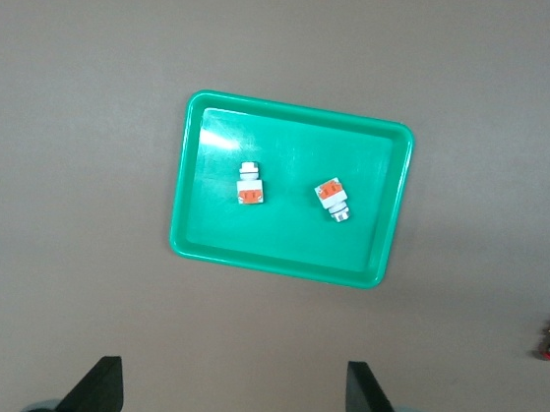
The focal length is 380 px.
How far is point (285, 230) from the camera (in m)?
0.61
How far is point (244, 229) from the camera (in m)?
0.61
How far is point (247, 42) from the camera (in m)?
0.56
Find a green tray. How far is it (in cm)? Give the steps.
Pixel: (302, 147)
Opposite edges: (178, 171), (399, 208)
Size in pixels = √((399 − 178)² + (208 − 171)²) = 224 px
Physical size ≈ 33.7 cm
Depth = focal length × physical size ÷ size in pixels = 380 × 33.7 ÷ 224 = 57.2 cm
